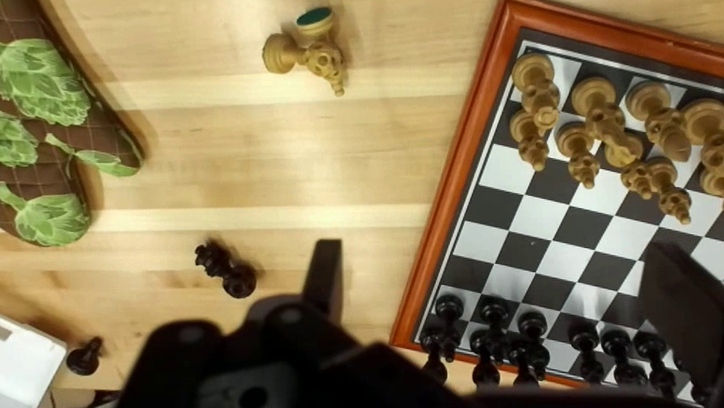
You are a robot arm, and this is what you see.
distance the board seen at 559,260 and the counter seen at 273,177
271 millimeters

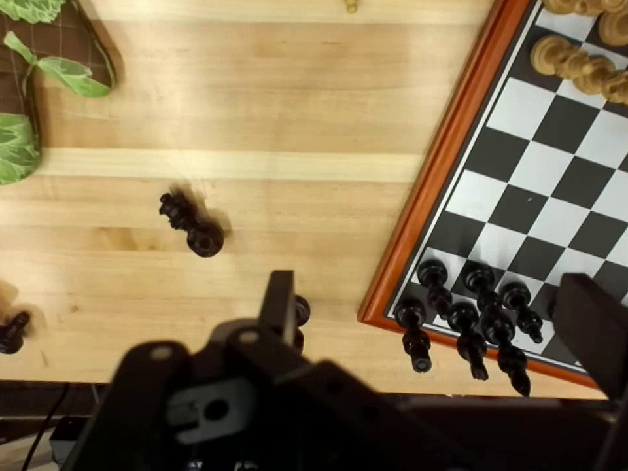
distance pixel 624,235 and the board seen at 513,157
132 millimeters

